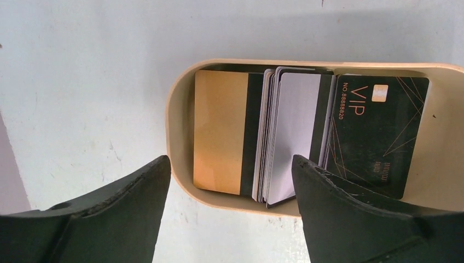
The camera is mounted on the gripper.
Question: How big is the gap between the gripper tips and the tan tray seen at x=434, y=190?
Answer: Approximately 0.150 m.

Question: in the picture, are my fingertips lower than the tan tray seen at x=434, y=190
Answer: No.

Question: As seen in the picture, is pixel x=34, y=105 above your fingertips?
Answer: Yes.

